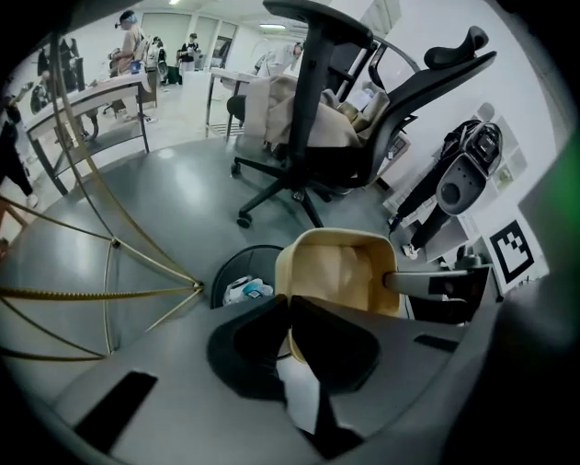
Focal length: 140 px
Q: Seen from the camera, which is farther off, the office chair at [385, 117] or the surface at [332, 307]? Return JSON.
A: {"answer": "office chair at [385, 117]"}
Q: As seen in the photo, which lies farther from the camera: the surface at [181, 156] or the surface at [316, 302]? Return JSON.
A: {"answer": "surface at [181, 156]"}
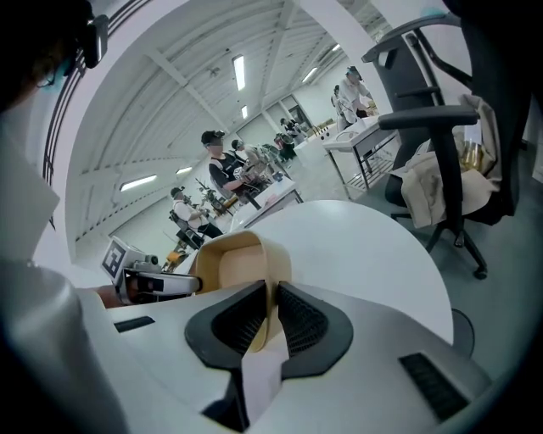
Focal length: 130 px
Q: Seen from the camera, which is farther off, the surface at [282, 180] or the surface at [185, 126]? Return JSON.
A: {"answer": "surface at [185, 126]"}
Q: As seen in the photo, which lies farther from the camera: the surface at [201, 125] or the surface at [233, 109]? Return JSON.
A: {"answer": "surface at [233, 109]"}
